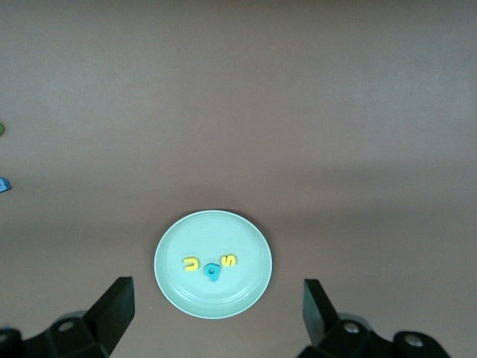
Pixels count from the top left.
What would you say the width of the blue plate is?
~0.197 meters

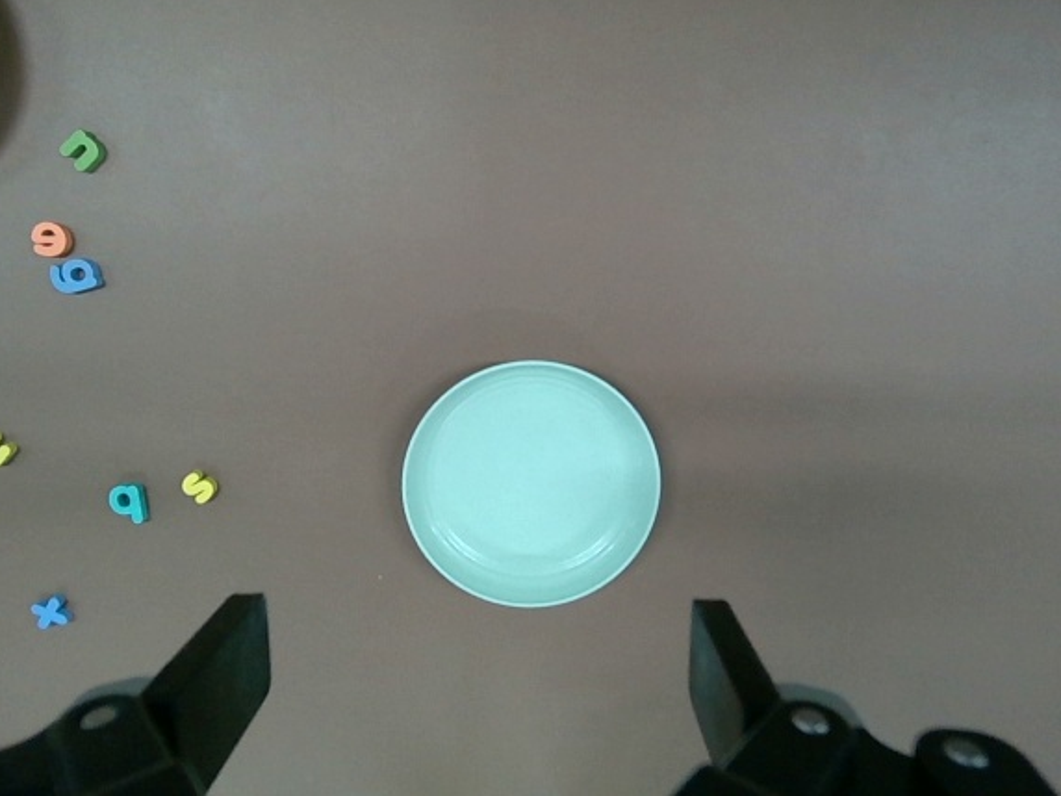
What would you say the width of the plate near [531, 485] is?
~0.197 meters

